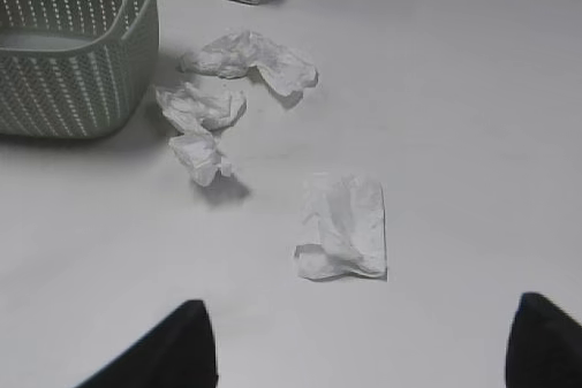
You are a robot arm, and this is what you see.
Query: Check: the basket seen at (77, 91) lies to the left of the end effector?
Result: Yes
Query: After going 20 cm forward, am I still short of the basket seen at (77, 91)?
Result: Yes
